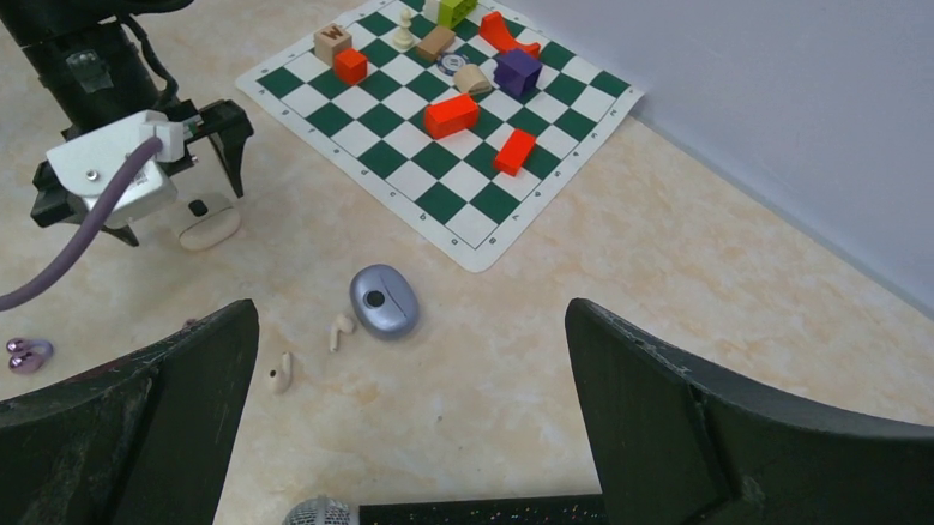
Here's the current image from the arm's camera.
What is the remaining forward travel for the fingers to reach the earbud at column 31, row 351? Reply in plain English.
9.8 centimetres in the pointing direction.
How far should you strafe to line up with the earbud at column 31, row 351? Reply in plain English.
Probably 28.1 centimetres to the left.
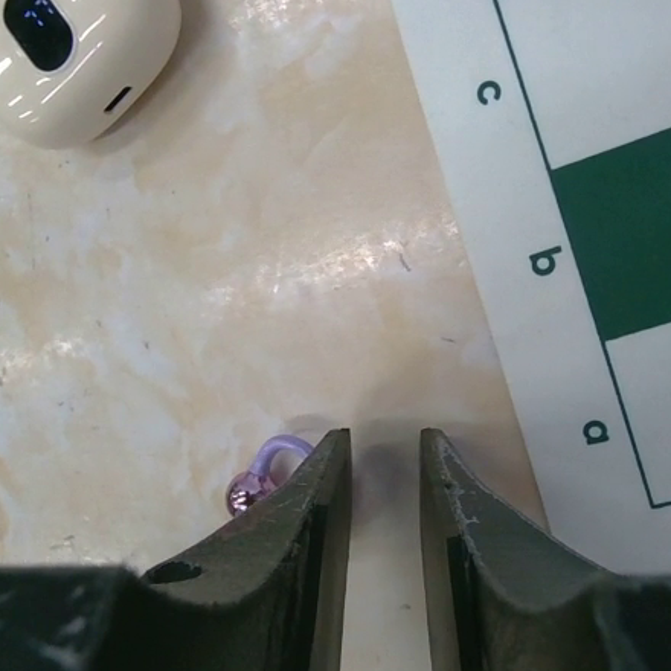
What is the remaining forward travel for the fingers to reach the charging case at column 63, row 46? Reply in plain English.
6.1 centimetres in the pointing direction.
How far should you strafe to line up with the charging case at column 63, row 46? Reply in plain English.
Probably 6.9 centimetres to the left.
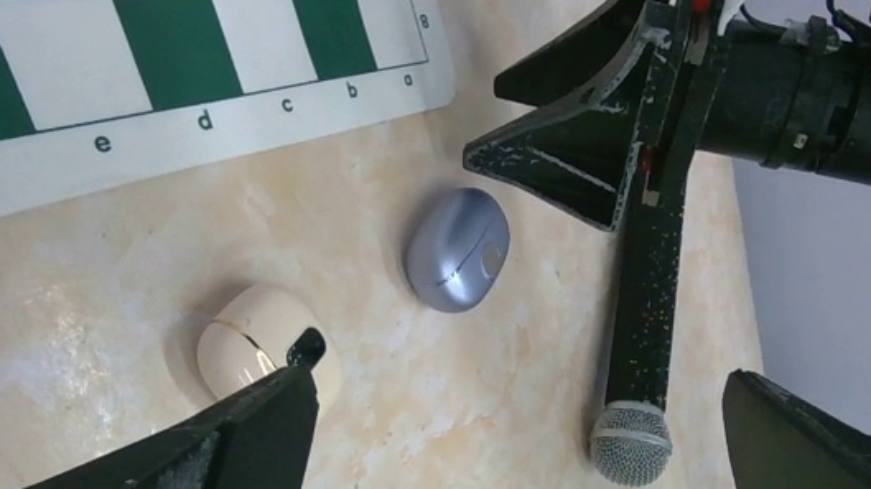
What is the remaining forward travel for the fingers to reach the chessboard at column 63, row 50? Reply in plain English.
11.1 centimetres in the pointing direction.
How far should you strafe to line up with the chessboard at column 63, row 50? Reply in plain English.
Probably 13.5 centimetres to the left.
